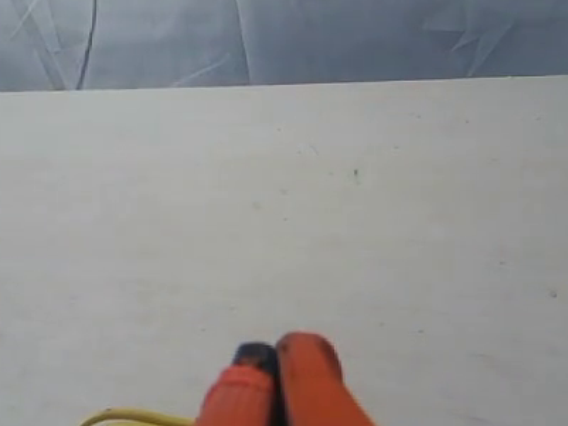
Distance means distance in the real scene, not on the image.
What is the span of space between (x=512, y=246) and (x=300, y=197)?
15.3 centimetres

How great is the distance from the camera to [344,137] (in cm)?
58.4

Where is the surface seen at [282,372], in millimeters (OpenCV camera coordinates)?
(0, 24, 103)

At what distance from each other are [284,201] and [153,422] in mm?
226

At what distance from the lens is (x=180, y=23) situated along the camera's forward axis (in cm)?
81.3

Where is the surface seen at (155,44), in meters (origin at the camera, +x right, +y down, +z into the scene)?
(-0.155, -0.203, 0.837)

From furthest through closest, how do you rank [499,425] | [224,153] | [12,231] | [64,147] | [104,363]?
1. [64,147]
2. [224,153]
3. [12,231]
4. [104,363]
5. [499,425]

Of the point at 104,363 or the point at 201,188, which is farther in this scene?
the point at 201,188

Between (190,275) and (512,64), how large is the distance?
0.468m

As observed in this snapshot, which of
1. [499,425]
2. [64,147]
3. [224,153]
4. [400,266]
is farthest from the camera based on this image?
[64,147]

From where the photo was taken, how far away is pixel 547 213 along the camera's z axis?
463 millimetres

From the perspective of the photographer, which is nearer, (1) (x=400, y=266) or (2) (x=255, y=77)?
(1) (x=400, y=266)

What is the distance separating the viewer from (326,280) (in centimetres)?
43.1

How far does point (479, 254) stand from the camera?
436 millimetres

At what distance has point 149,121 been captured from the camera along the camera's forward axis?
657mm

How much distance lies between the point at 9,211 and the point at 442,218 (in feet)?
1.080

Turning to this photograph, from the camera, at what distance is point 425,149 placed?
1.813 ft

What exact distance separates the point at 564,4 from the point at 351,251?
414mm

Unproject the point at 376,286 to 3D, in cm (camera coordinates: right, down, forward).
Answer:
(5.5, 4.4, 42.2)

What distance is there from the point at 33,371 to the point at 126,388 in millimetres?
60

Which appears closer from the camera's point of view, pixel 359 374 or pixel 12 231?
pixel 359 374

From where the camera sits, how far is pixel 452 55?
758 mm

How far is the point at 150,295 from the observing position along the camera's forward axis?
43.8 cm
